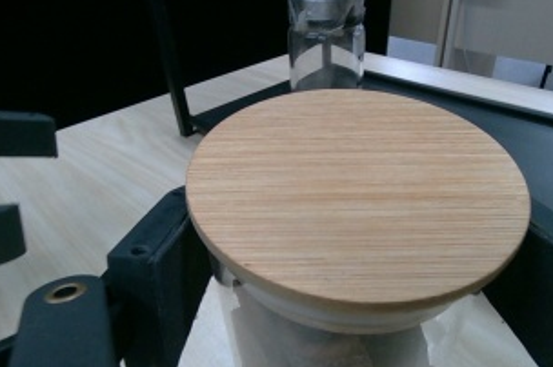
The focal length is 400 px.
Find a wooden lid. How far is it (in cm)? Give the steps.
Location: (361, 202)
Opposite edges: (190, 201), (528, 201)
Size in the image = 528 - 190 = 338 px
Actual size ~ 5.4 cm
Depth = focal length * actual size / size in the image = 400 * 5.4 / 338 = 6.4 cm
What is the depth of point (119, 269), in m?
0.064
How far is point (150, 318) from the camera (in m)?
0.066
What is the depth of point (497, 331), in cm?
18.3
